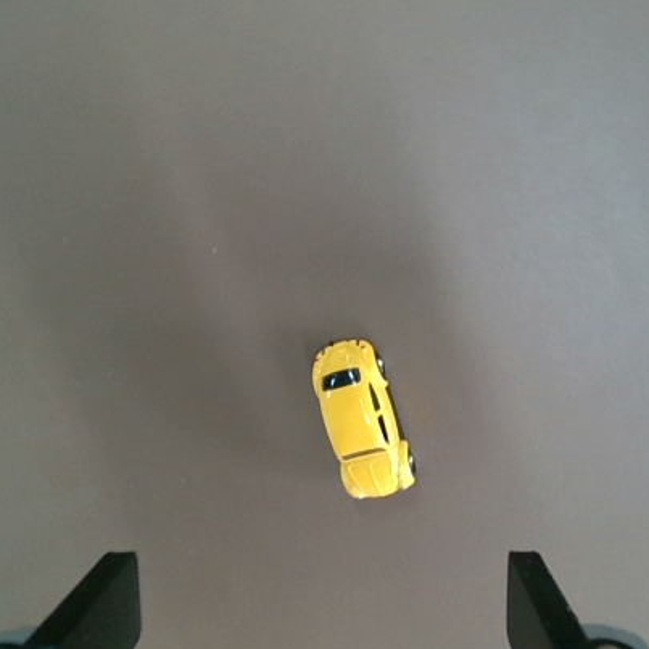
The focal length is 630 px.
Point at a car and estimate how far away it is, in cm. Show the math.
Location: (363, 421)
Edges: (336, 341), (386, 496)
Size in the image = √((386 - 336)² + (496 - 341)²) = 163 px
True size ≈ 10.6 cm
Distance = focal length · true size / size in the image = 630 · 10.6 / 163 = 41.0 cm
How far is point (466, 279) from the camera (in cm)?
40.2
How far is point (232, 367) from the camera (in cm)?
44.0
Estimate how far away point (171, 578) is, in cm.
47.2
